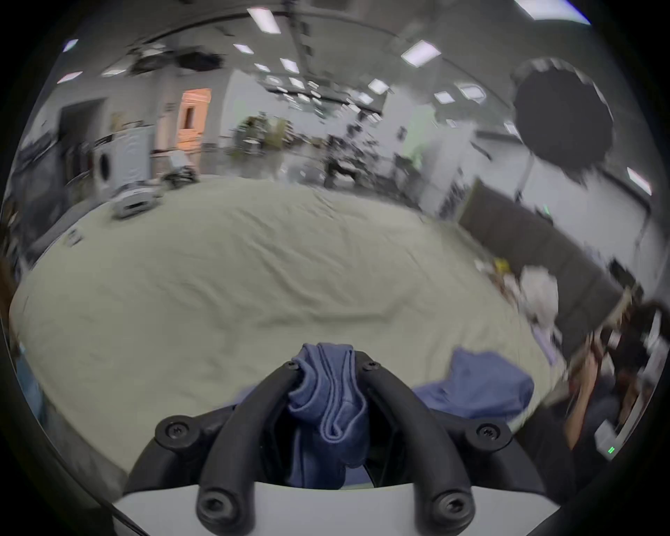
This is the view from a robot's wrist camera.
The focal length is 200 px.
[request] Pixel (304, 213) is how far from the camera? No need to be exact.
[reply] 26 inches
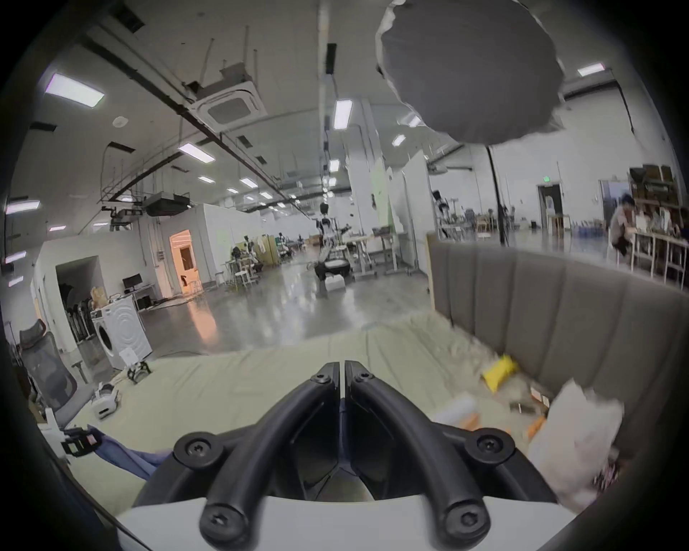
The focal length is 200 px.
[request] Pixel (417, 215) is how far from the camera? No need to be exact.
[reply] 109 inches
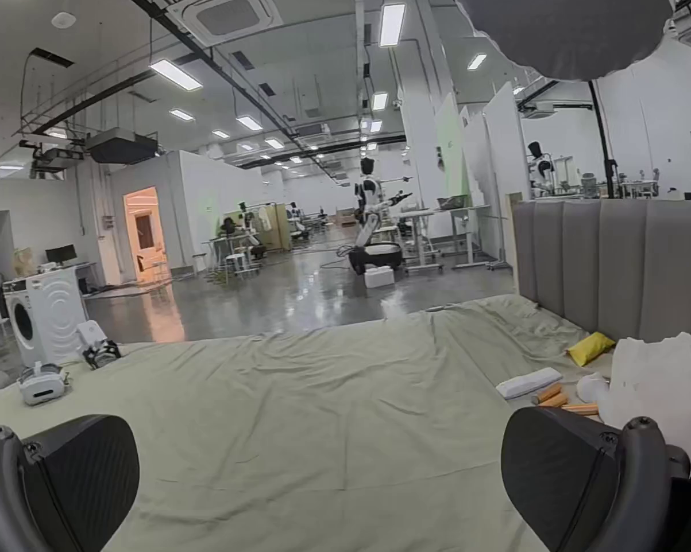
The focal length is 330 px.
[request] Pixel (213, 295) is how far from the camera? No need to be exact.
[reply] 178 inches
